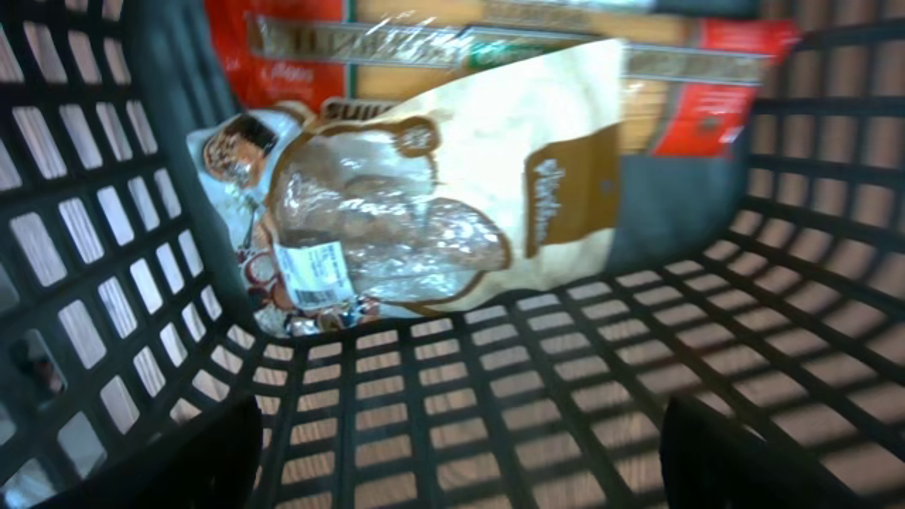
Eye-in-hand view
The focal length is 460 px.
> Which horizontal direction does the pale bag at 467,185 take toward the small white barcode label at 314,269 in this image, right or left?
left
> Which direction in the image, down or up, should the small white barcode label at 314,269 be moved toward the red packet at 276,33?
up
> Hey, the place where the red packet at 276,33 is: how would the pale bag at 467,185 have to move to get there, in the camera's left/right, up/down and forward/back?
9.0 centimetres left / 6.6 centimetres up / 3.9 centimetres back
